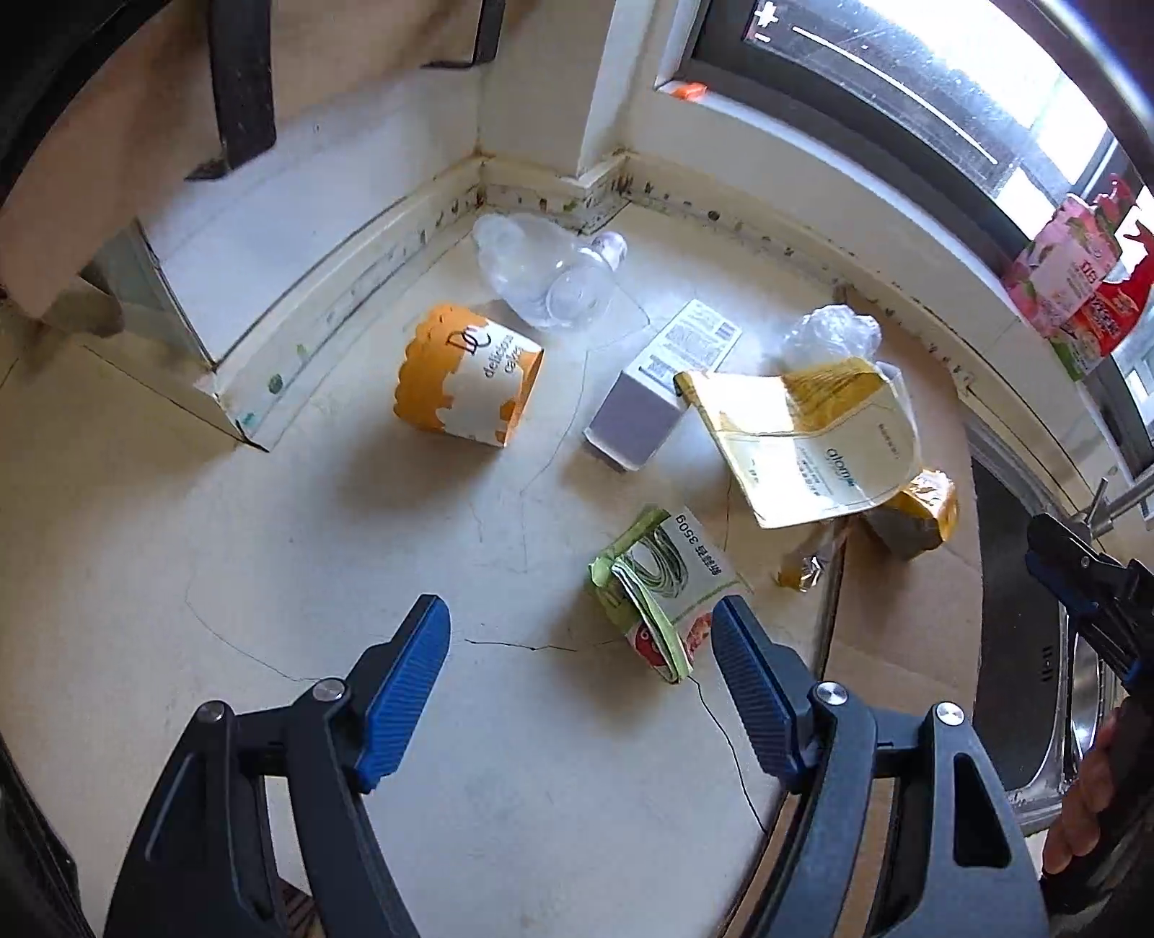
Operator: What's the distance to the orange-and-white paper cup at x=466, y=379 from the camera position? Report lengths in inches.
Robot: 6.7 inches
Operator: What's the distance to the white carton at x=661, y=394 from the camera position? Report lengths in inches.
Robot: 7.8 inches
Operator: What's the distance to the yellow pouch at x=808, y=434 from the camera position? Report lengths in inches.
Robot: 7.6 inches
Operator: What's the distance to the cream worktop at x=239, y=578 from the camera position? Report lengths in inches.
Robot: 6.4 inches
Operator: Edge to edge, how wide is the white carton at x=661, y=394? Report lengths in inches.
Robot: 1.3 inches
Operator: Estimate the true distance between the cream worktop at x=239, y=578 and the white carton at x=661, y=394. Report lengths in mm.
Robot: 217 millimeters
